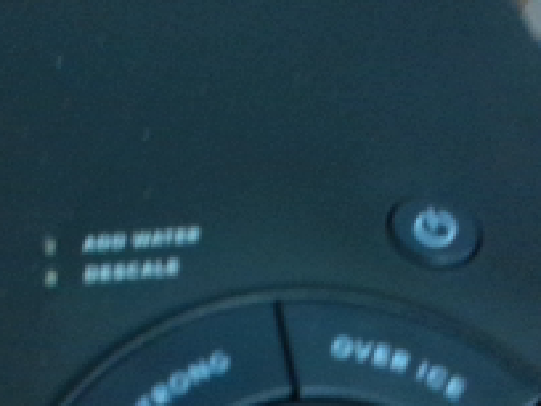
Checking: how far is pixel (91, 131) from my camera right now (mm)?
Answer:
The depth is 112 millimeters.
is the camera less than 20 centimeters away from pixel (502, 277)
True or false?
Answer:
true
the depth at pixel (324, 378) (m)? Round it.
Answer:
It's about 0.09 meters away.
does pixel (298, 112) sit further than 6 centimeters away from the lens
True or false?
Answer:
true
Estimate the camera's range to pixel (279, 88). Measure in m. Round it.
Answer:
Roughly 0.12 meters.
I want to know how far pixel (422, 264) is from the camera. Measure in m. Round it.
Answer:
Depth: 0.10 meters.
